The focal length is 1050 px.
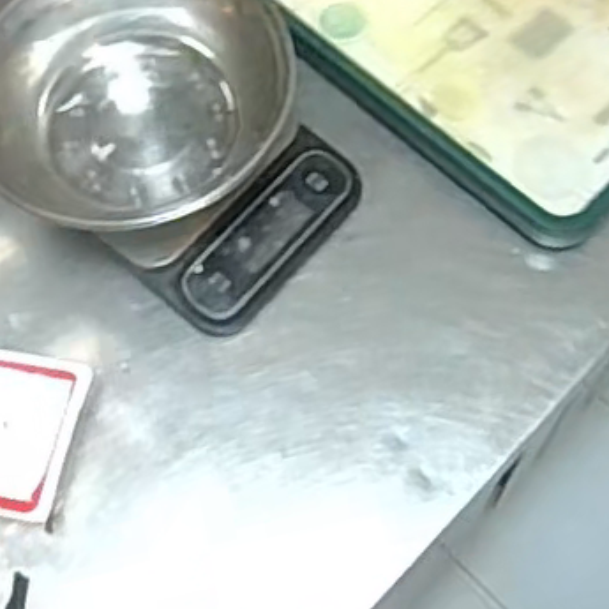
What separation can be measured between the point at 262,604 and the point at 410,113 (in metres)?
0.313

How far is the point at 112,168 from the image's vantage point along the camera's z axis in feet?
2.174

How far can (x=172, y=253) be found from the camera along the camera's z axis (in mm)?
649

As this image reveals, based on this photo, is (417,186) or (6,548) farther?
(417,186)

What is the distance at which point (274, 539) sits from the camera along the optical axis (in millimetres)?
612

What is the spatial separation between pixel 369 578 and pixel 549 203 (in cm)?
24.7

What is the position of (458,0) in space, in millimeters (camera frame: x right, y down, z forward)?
(107, -212, 713)

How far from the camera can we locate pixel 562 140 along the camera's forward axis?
67.0 centimetres

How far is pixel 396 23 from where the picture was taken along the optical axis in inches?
27.75

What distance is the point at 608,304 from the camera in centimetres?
65.2

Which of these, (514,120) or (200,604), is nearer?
(200,604)

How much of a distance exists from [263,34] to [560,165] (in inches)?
8.22

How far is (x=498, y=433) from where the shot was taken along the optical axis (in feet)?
2.056

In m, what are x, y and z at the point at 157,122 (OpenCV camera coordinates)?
(-0.094, -0.117, 0.674)

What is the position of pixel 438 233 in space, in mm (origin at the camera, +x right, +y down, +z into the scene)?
(86, -45, 663)

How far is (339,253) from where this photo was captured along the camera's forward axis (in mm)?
665

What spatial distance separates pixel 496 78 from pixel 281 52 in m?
0.161

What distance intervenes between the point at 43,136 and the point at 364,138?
202mm

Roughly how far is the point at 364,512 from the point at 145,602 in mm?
129

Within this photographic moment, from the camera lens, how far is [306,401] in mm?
634
